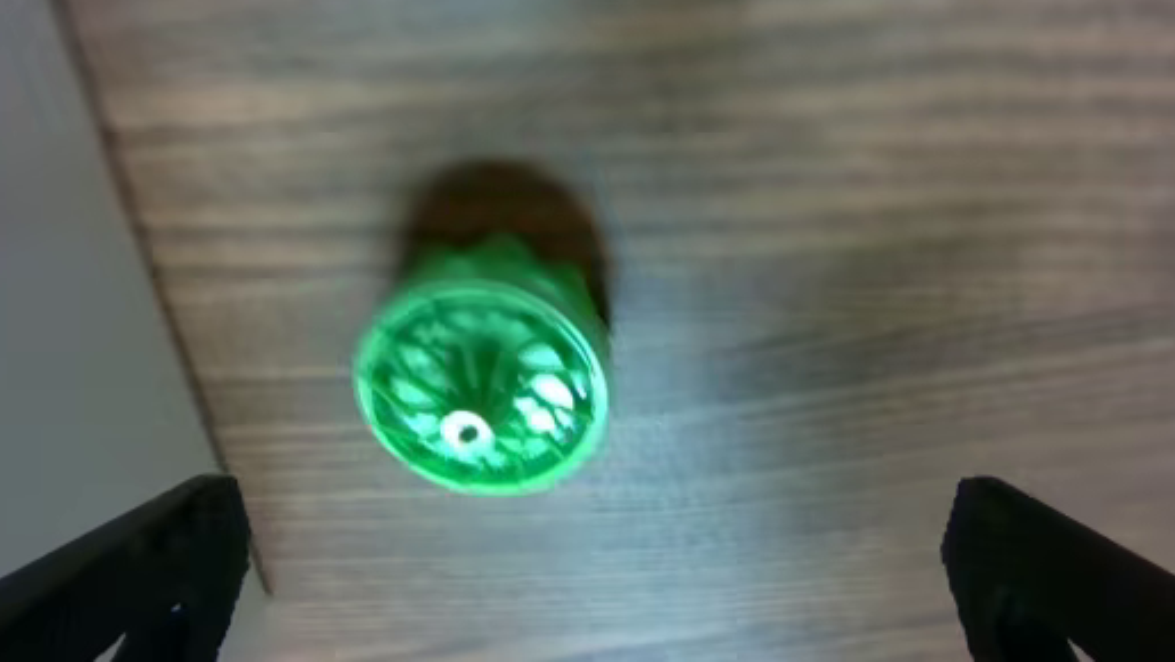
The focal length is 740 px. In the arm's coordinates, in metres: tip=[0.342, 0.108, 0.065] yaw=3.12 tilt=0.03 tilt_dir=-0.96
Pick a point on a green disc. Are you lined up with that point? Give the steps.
Green disc: at (482, 368)
Going straight down, the gripper lands at: (589, 324)
Error right in the picture ~ -0.021 m
Error up in the picture ~ -0.008 m
Picture right, in the arm's axes = (cos(yaw), sin(yaw)) = (cos(3.12), sin(3.12)) = (-1.000, 0.022)
Picture up, in the arm's axes = (-sin(yaw), cos(yaw)) = (-0.022, -1.000)
Move = error right * picture right + error up * picture up = -0.021 * (-1.000, 0.022) + (-0.008) * (-0.022, -1.000) = (0.021, 0.008) m
New position = tip + move = (0.342, 0.108) + (0.021, 0.008) = (0.363, 0.116) m
Length of the move = sqrt(0.021**2 + 0.008**2) = 0.022 m
Lined up (within 0.02 m)? 0.022 >= 0.02, so no
